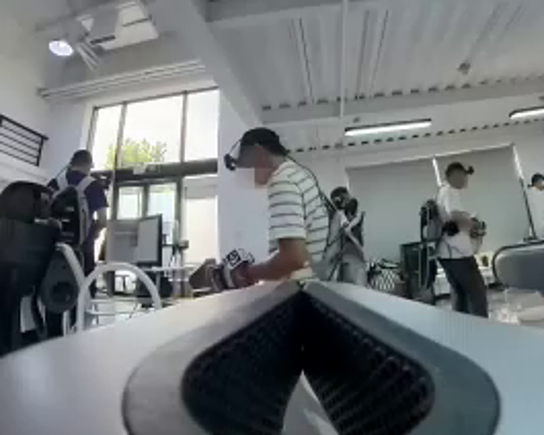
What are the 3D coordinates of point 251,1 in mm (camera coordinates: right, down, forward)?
(-187, -1547, 1882)

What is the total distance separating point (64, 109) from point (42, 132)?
79.3cm

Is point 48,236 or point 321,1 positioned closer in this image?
point 48,236

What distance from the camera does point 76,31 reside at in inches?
205.57

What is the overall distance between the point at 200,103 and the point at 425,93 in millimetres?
4837

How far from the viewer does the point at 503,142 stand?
513.9 cm

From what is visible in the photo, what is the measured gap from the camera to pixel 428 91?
353.5cm

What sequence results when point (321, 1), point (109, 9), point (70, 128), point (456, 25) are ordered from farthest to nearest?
1. point (70, 128)
2. point (109, 9)
3. point (456, 25)
4. point (321, 1)

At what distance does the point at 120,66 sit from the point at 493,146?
810.9 cm

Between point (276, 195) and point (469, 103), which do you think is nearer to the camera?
point (276, 195)

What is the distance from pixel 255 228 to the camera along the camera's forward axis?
19.820 ft

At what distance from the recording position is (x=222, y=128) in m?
6.220

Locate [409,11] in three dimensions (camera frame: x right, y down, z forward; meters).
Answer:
(1.162, -1.701, 2.052)

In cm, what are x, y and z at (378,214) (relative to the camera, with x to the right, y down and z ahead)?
(192.5, -0.6, 550.6)

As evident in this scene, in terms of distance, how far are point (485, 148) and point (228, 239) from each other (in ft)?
17.680

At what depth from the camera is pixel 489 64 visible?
2874 millimetres

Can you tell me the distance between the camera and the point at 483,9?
6.396ft

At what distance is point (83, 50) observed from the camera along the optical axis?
5.469 metres

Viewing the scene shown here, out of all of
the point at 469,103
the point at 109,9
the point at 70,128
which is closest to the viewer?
the point at 469,103

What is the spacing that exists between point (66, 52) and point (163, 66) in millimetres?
2220

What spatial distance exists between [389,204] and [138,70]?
5.803 m

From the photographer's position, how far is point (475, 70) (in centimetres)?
302.4
